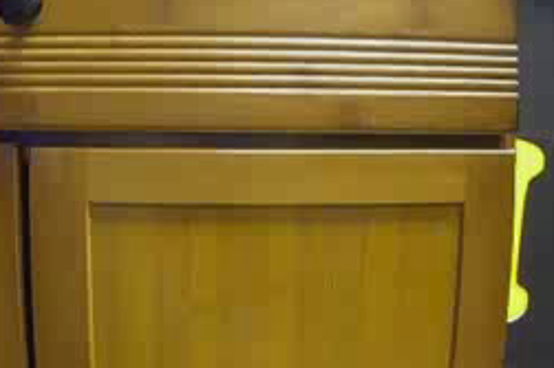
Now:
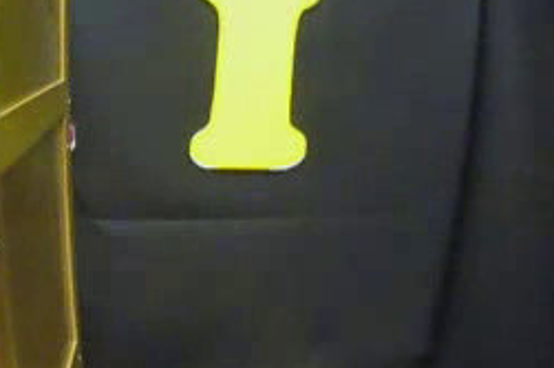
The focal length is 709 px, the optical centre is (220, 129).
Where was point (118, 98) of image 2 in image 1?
hidden
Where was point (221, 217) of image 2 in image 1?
hidden
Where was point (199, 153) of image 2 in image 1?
hidden
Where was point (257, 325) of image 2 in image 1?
out of view
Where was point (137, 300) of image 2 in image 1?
out of view
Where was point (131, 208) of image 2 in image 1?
hidden
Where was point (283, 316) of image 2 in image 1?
out of view
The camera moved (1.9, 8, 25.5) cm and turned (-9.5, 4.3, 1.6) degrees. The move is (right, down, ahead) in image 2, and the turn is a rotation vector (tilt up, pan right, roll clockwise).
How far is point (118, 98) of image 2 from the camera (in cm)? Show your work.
Same point in image 1: hidden, so can't triangulate
Depth ≈ 56.1 cm
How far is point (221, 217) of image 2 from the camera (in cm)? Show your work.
Same point in image 1: hidden, so can't triangulate
Depth ≈ 59.9 cm
